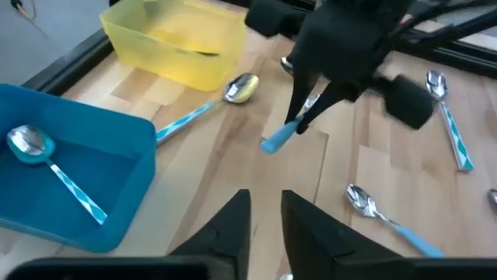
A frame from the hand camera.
the light-blue handle seen at (277, 139) lateral side relative to the gripper = right
the blue-handled spoon seen at (29, 144) horizontal offset from tool tip (centimetres; positive means right) = -24.1
forward TCP travel left to the light-blue handle seen at (277, 139) (centimetres) = 16.1
